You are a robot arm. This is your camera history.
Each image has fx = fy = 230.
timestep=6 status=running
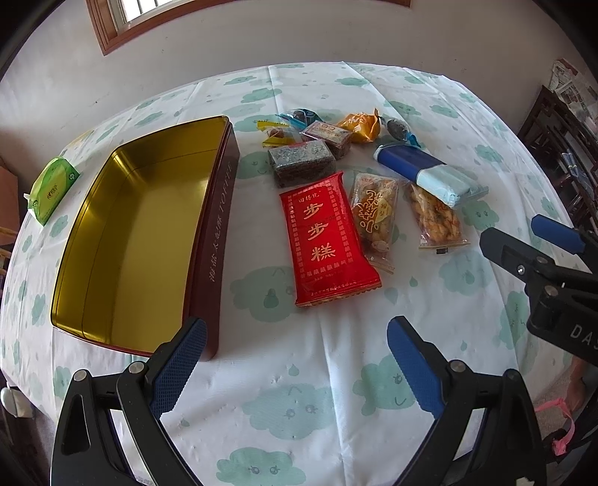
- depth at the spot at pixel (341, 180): 0.18 m
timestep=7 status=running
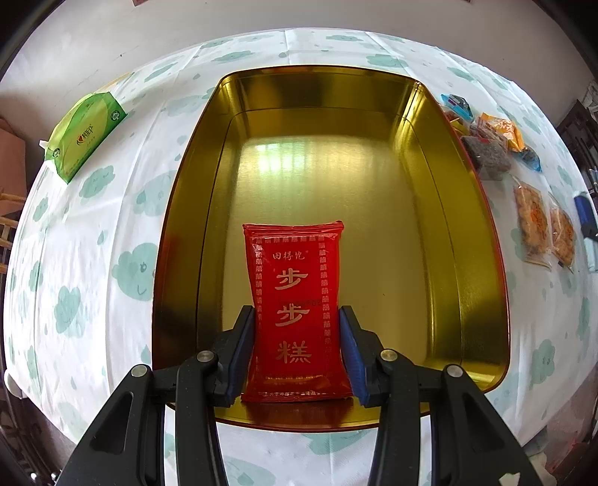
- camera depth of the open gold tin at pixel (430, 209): 0.15 m
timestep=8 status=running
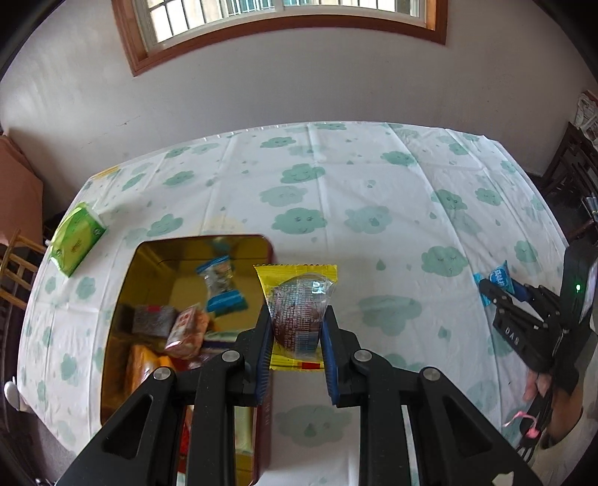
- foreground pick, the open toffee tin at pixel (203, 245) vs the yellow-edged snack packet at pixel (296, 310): the yellow-edged snack packet
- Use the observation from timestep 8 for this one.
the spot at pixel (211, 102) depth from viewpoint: 0.90 m
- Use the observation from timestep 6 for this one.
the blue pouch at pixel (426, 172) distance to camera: 0.18 m
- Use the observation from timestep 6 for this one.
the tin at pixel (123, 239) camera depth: 0.20 m
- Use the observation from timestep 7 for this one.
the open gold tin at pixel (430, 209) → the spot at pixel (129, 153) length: 0.30 m
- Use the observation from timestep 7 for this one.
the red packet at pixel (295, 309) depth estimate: 0.11 m
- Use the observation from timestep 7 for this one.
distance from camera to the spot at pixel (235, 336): 0.09 m
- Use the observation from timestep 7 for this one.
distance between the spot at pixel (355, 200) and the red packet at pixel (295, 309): 0.09 m
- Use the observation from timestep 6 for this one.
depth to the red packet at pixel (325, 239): 0.17 m
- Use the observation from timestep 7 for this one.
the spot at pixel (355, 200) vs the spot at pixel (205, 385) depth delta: 0.09 m
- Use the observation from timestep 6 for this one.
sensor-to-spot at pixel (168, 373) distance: 0.07 m
